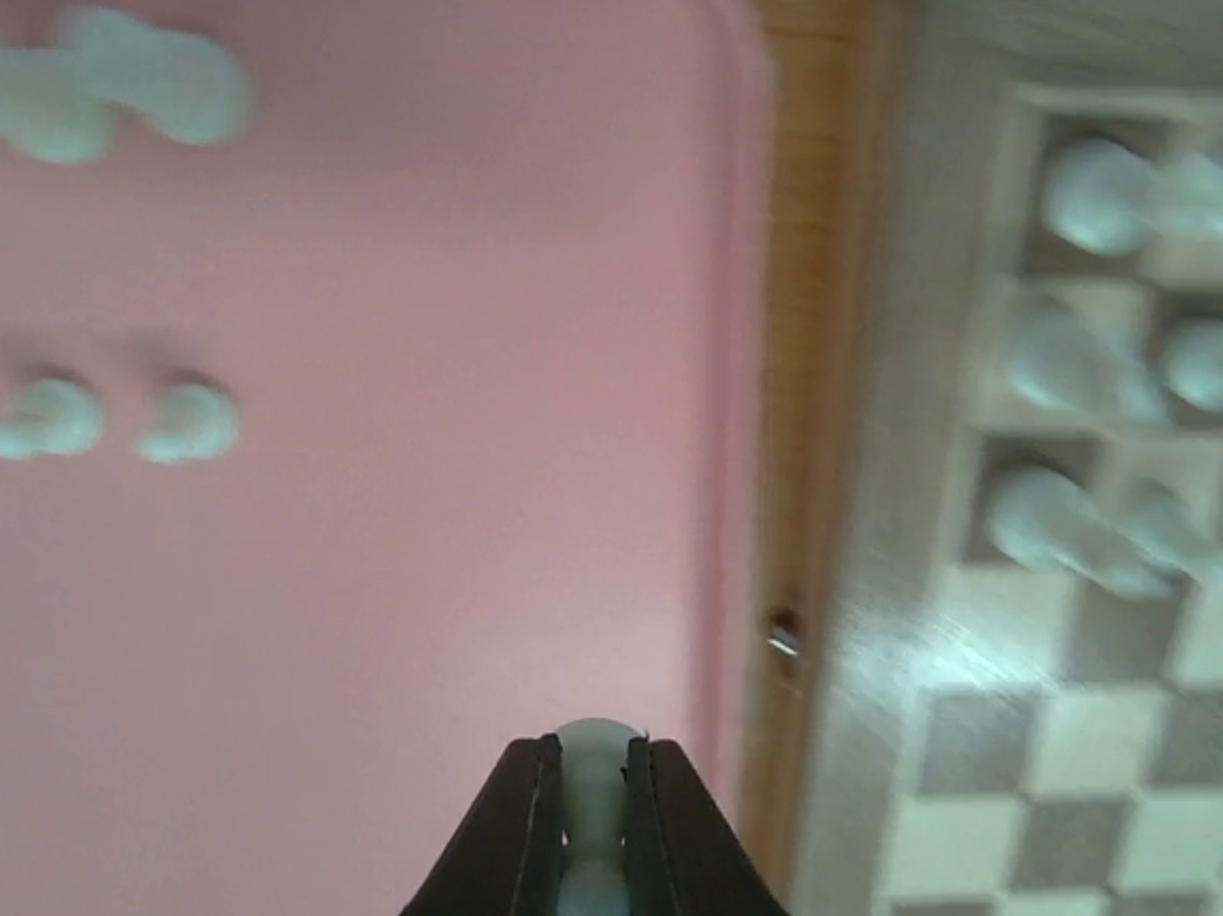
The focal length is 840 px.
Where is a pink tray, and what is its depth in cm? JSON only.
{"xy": [222, 693], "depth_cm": 19.6}
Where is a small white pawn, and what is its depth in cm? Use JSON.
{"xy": [56, 416], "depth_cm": 16.6}
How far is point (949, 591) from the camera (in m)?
0.181
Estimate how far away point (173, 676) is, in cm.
19.4
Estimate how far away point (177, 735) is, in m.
0.199
